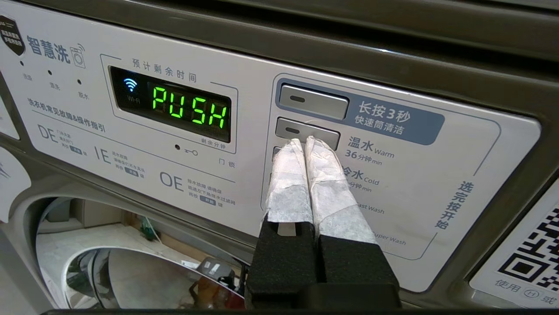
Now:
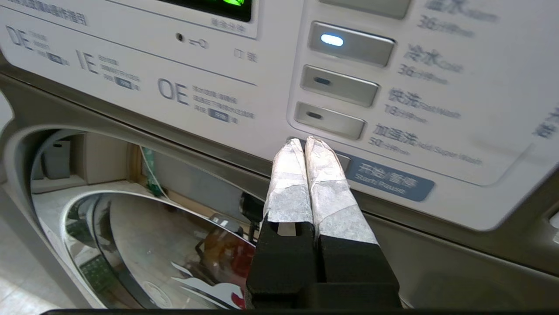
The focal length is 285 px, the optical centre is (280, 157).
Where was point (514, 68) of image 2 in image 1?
[413, 185]
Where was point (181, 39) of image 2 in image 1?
[179, 148]
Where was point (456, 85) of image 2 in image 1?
[378, 193]
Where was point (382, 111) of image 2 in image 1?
hidden
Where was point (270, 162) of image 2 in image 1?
[250, 235]
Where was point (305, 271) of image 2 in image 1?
on the gripper
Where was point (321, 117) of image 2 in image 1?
hidden
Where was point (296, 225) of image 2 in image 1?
on the gripper
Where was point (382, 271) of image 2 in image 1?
on the gripper
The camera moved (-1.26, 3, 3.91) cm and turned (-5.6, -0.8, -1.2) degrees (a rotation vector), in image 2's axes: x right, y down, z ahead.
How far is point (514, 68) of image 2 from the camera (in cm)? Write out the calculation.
Same point in image 1: (413, 185)
Lens distortion: small
Without the rotation = (413, 185) rotated by (5.6, 0.8, 1.2) degrees = (417, 160)
Shift in x = 417 − 514 = -97 px
Pixels from centre = 417 − 280 = 137 px
Depth = (focal length × move right − pixels from centre × move ahead) ÷ shift = (285 × (-1.26) − 137 × 3.91) ÷ (-97) = (-359.1 − 535.67) ÷ (-97) = -894.77 ÷ (-97) = 9.2 cm
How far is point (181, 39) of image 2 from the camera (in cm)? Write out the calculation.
Same point in image 1: (179, 148)
Lens distortion: small
Without the rotation = (179, 148) rotated by (5.6, 0.8, 1.2) degrees = (183, 118)
Shift in y = 118 − 39 = 79 px
Pixels from centre = 118 − 157 = -39 px
Depth = (focal length × move down − pixels from centre × move ahead) ÷ shift = (285 × 3 − (-39) × 3.91) ÷ 79 = (855 − (-152.49)) ÷ 79 = 1007.49 ÷ 79 = 12.8 cm
